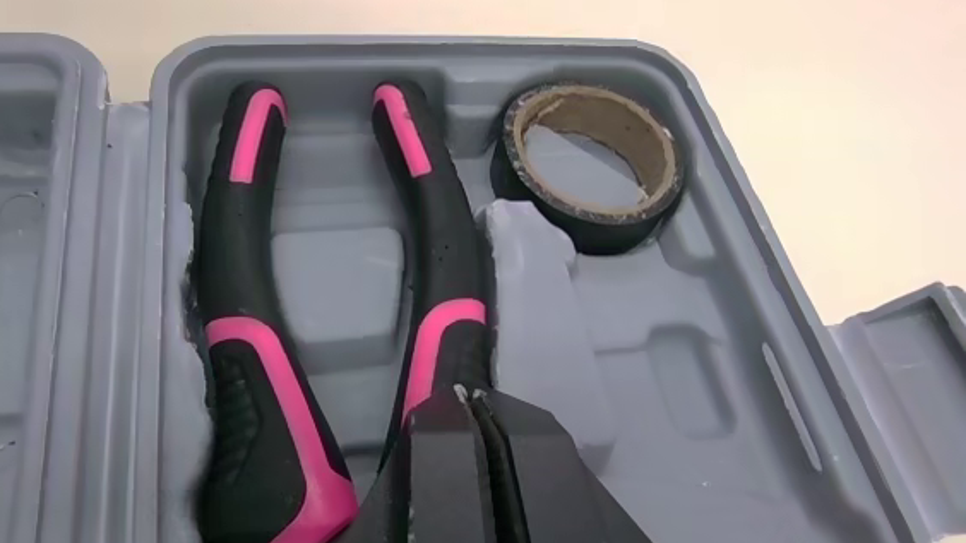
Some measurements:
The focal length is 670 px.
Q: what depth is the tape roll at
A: About 6.0 in.
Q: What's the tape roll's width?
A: About 1.6 in.
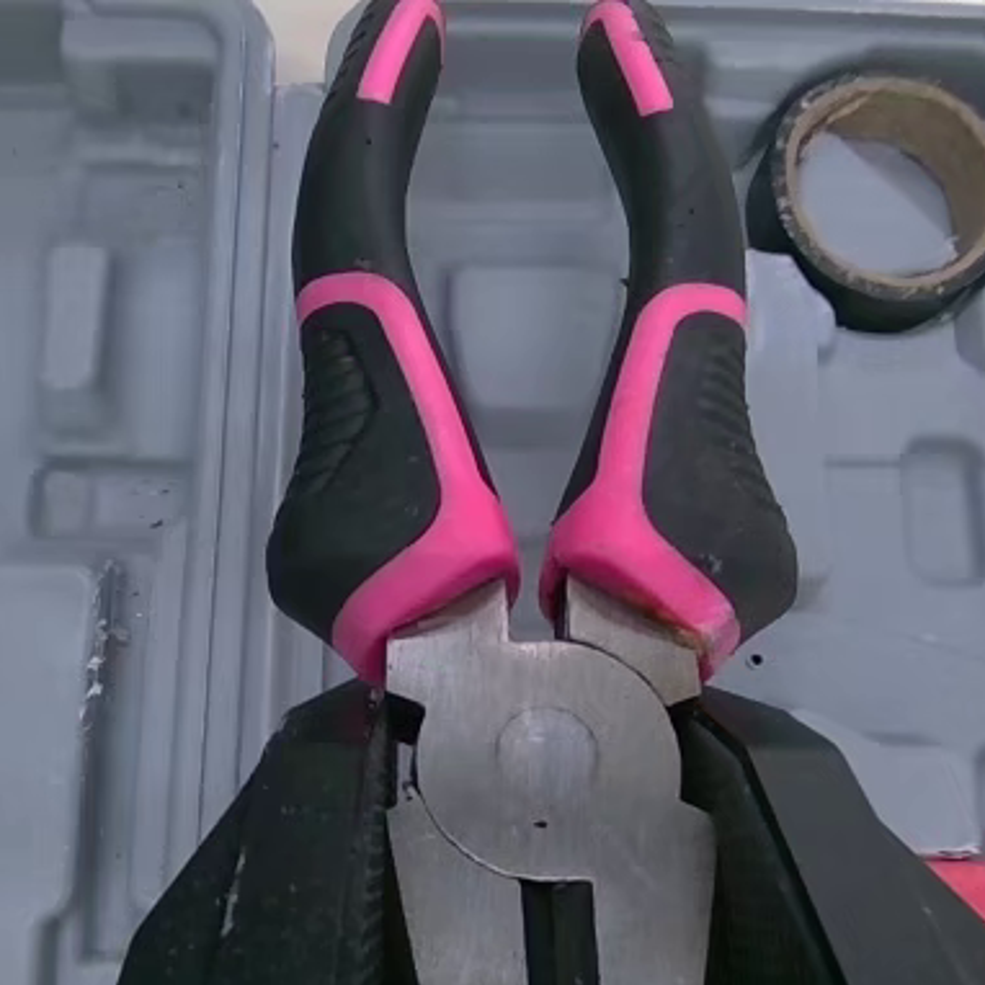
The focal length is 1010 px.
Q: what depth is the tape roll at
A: About 6.4 in.
